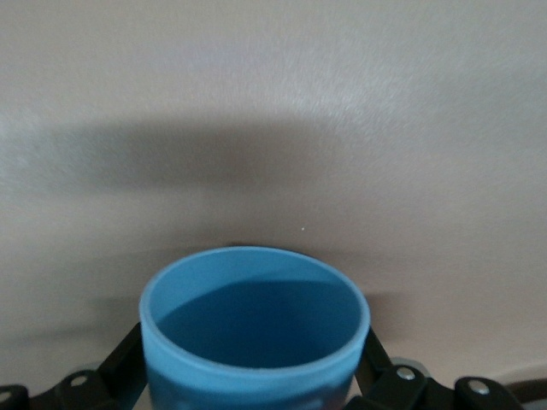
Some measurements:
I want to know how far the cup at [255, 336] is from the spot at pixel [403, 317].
about 7.3 cm

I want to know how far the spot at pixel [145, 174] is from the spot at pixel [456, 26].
about 14.4 cm

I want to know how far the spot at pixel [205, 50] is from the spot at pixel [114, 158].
about 6.0 cm

